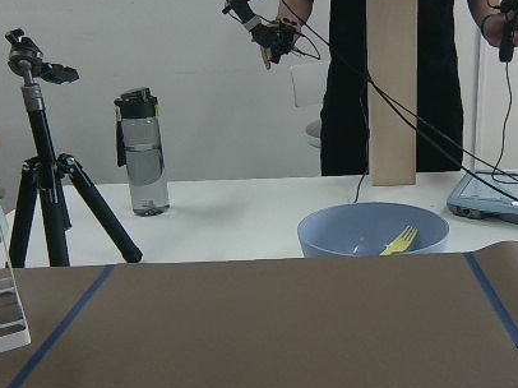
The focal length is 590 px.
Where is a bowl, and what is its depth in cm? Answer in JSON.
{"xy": [347, 230], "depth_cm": 83.6}
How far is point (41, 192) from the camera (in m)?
0.761
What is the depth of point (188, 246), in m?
0.965
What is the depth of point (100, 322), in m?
0.544
